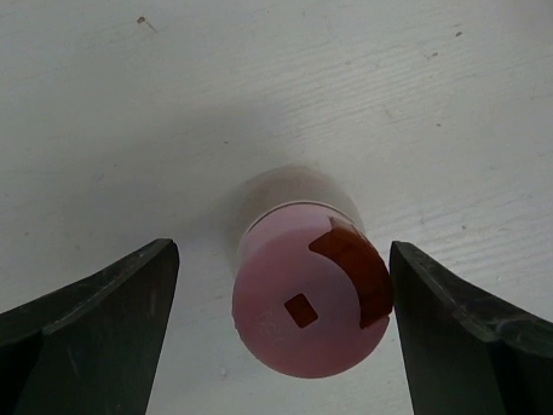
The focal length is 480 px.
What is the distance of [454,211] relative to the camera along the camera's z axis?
242 mm

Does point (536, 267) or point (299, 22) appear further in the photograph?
point (536, 267)

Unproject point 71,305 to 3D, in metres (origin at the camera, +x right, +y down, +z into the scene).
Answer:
(-0.040, 0.019, 0.094)

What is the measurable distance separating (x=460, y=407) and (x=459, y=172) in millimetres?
176

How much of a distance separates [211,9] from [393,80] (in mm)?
95

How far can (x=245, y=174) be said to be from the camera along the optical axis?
0.777 feet

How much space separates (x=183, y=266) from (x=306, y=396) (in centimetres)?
9.6

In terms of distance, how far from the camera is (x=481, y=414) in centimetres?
7.4

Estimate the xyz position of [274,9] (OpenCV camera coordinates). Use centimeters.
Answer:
(-0.1, -9.5, 22.5)

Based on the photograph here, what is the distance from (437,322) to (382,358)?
0.552ft

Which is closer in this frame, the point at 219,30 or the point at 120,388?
the point at 120,388

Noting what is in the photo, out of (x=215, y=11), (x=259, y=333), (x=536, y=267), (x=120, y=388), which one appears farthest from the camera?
(x=536, y=267)

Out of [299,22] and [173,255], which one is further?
[299,22]

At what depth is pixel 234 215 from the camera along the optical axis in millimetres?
240

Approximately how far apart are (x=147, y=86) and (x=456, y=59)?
15.2 centimetres

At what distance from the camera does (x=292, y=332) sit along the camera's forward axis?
13.7 cm

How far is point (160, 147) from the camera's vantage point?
0.234m

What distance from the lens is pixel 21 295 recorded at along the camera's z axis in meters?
0.244

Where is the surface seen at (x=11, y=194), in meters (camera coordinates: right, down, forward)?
(-0.129, -0.007, 0.236)

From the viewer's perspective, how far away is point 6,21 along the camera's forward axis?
0.732 feet

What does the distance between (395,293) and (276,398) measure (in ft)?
0.464

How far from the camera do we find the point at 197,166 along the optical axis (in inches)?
9.27

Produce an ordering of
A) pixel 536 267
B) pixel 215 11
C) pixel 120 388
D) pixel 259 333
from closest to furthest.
pixel 120 388 < pixel 259 333 < pixel 215 11 < pixel 536 267
